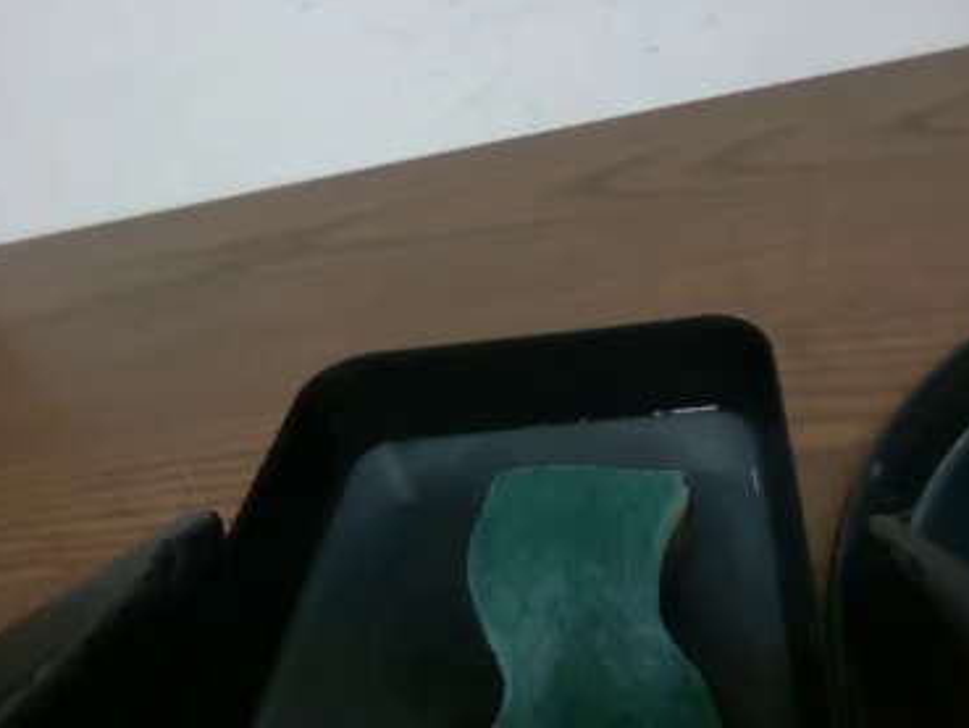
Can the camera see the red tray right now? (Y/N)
N
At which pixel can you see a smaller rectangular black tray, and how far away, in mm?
x=326, y=492, 344 millimeters
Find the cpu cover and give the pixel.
I can't tell, because I don't see any cpu cover.
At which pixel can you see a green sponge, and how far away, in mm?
x=573, y=582, 251 millimeters
